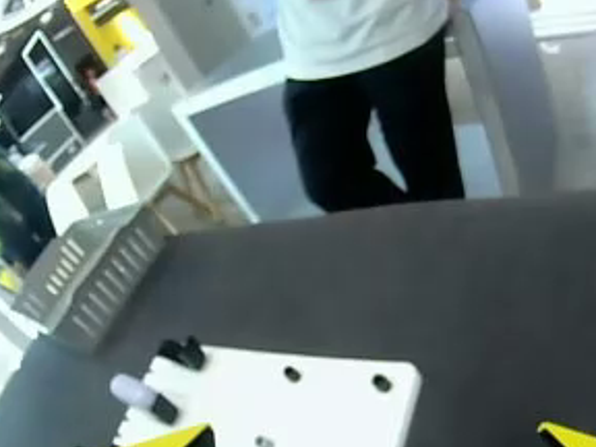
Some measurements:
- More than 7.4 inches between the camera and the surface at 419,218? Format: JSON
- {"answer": true}
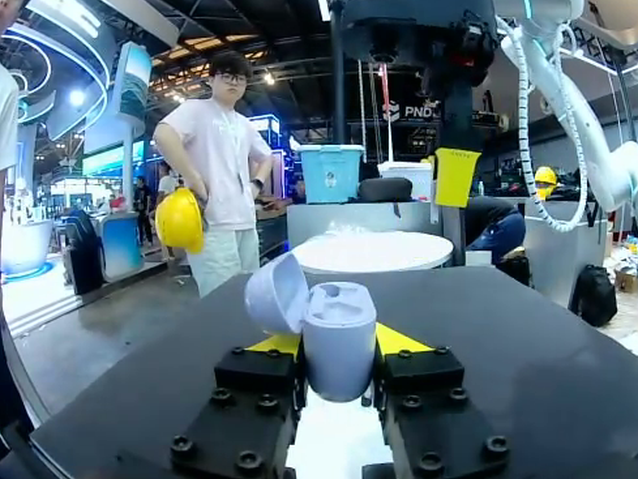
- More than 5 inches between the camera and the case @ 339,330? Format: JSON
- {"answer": false}
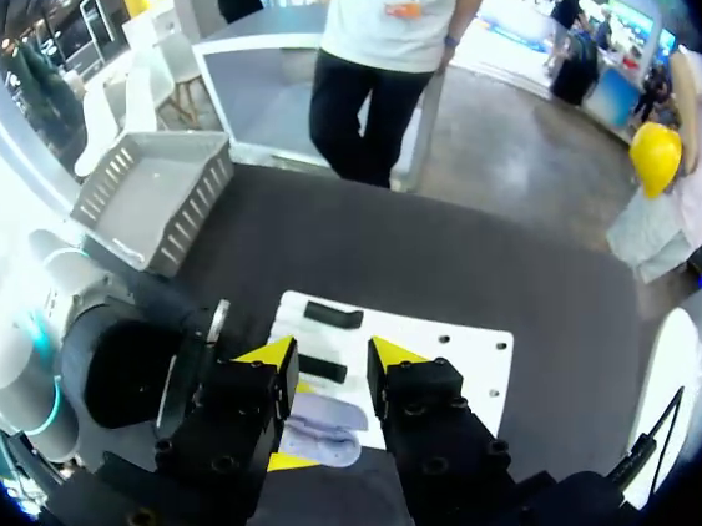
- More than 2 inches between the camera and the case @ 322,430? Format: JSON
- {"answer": true}
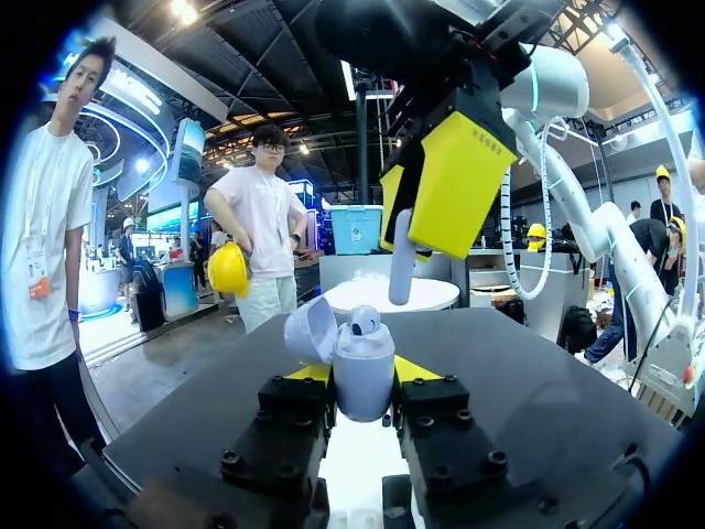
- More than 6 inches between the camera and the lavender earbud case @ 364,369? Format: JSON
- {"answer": false}
